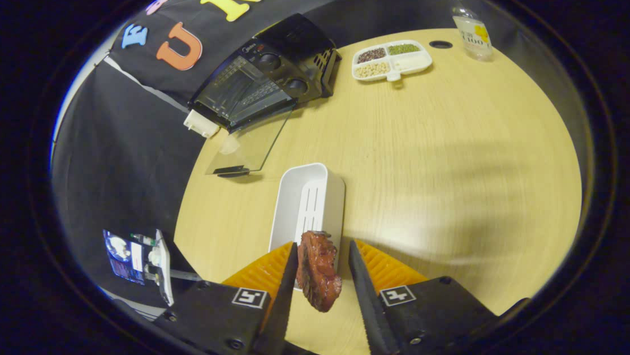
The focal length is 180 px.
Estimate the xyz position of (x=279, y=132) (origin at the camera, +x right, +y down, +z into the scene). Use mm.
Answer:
(-73, -104, 352)

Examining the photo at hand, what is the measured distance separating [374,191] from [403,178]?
3.6 cm

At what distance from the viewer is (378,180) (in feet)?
0.630

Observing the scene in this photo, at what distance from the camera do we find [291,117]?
375 mm

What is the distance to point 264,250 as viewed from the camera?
0.251 meters

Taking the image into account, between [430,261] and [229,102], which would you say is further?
[229,102]

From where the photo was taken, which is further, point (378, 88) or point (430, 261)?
point (378, 88)

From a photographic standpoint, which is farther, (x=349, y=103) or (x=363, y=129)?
(x=349, y=103)

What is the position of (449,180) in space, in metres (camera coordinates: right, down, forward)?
(0.131, 0.004, 0.143)

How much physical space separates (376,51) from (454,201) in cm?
38.3

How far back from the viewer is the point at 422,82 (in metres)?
0.212

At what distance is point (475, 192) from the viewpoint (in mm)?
119

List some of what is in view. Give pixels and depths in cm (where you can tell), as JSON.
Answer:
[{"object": "round pale wooden table", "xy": [437, 152], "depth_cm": 16.2}, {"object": "black toaster oven", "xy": [273, 73], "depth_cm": 24.7}, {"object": "bottle", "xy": [472, 31]}, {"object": "white plastic tray", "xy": [308, 205], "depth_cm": 22.4}]

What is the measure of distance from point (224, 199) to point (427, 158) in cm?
41.2

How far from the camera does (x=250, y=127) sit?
454 millimetres

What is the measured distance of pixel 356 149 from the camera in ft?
0.758

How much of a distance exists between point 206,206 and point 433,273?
1.745ft

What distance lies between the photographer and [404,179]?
0.572 ft
